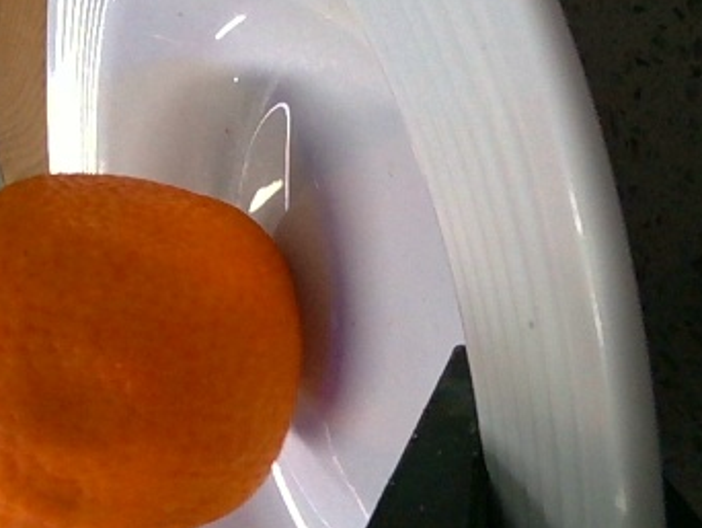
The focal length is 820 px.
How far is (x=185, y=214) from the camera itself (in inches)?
5.97

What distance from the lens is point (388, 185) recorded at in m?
0.13

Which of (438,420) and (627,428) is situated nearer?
(627,428)

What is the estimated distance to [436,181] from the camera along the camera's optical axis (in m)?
0.08

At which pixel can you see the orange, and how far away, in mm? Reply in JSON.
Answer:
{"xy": [93, 358], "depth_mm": 137}

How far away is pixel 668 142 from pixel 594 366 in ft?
0.16

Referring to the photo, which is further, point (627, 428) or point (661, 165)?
point (661, 165)

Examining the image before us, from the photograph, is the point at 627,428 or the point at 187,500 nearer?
the point at 627,428

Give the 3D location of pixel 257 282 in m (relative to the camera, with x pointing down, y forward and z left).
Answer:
(0.003, 0.154, 0.017)

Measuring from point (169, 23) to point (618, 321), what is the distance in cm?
13.6

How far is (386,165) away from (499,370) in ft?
0.20

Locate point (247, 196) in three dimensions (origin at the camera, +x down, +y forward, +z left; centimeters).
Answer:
(-1.5, 17.7, 2.2)

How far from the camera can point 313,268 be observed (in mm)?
162

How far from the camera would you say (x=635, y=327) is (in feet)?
0.20

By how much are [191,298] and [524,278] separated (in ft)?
0.29

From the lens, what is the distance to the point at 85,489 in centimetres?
13.8

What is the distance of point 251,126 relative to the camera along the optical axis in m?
0.17

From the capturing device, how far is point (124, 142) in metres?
0.21
